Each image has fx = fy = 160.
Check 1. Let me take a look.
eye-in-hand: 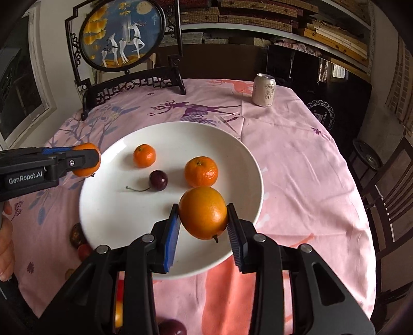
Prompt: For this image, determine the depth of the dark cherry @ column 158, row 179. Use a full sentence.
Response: Looking through the camera, the dark cherry @ column 158, row 179 is about 20.3 cm away.

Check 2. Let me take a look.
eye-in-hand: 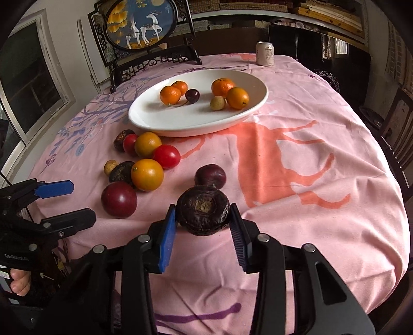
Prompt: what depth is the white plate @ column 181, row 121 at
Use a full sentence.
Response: The camera sees the white plate @ column 181, row 121 at a depth of 24.7 cm.

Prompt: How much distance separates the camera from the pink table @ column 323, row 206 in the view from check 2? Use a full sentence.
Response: Relative to the camera, the pink table @ column 323, row 206 in the view from check 2 sits at a depth of 11.7 cm.

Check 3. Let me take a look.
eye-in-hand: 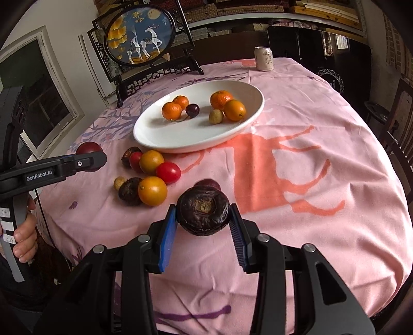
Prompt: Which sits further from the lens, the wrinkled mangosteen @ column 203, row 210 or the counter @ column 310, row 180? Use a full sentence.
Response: Between the counter @ column 310, row 180 and the wrinkled mangosteen @ column 203, row 210, the more distant from the lens is the counter.

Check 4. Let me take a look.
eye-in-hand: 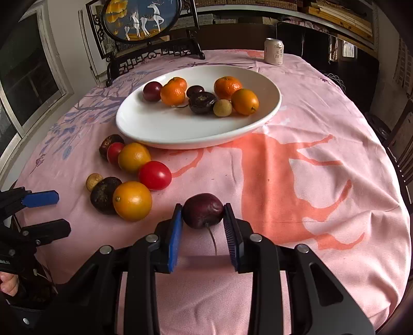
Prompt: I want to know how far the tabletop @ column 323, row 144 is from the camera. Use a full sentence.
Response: As far as I can tell, the tabletop @ column 323, row 144 is 16.3 cm from the camera.

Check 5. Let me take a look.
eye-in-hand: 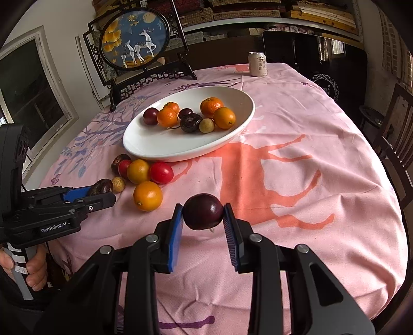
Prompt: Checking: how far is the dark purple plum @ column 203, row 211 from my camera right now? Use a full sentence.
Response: The camera's distance to the dark purple plum @ column 203, row 211 comes out to 10.9 cm.

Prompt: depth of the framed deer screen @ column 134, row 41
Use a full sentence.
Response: In camera coordinates, the framed deer screen @ column 134, row 41 has a depth of 44.9 cm.

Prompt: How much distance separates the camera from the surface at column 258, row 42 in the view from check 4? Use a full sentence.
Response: The camera is separated from the surface at column 258, row 42 in the view from check 4 by 83.0 cm.

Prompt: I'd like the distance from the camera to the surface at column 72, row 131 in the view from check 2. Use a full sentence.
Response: The depth of the surface at column 72, row 131 in the view from check 2 is 36.2 cm.

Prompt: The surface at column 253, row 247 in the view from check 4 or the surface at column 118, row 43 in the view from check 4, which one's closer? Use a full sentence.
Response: Checking the surface at column 118, row 43 in the view from check 4 against the surface at column 253, row 247 in the view from check 4, the one with less depth is the surface at column 253, row 247 in the view from check 4.

